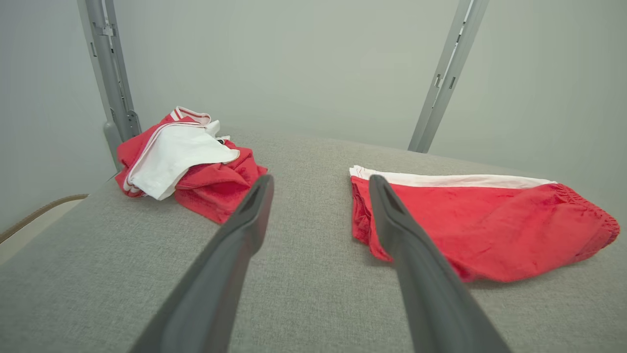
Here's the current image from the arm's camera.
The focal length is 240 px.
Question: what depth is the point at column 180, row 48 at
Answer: Estimated at 0.714 m.

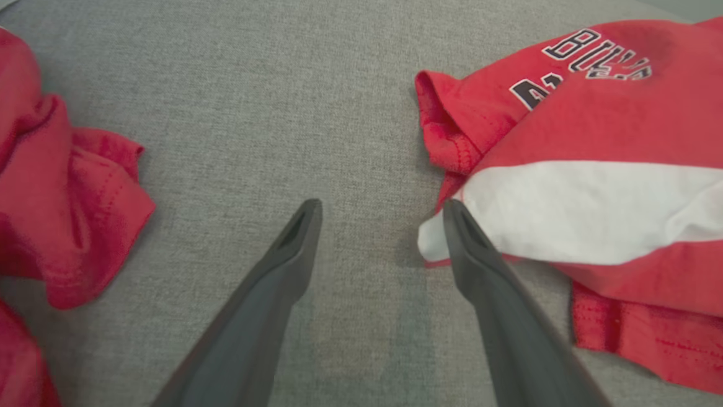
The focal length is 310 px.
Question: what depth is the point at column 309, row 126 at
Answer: Estimated at 0.140 m.

